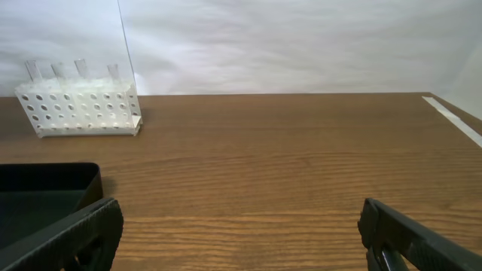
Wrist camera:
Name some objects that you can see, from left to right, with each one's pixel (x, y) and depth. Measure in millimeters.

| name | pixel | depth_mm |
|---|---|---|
| black plastic bin | [34, 197] | 319 |
| white perforated rack | [54, 107] | 418 |

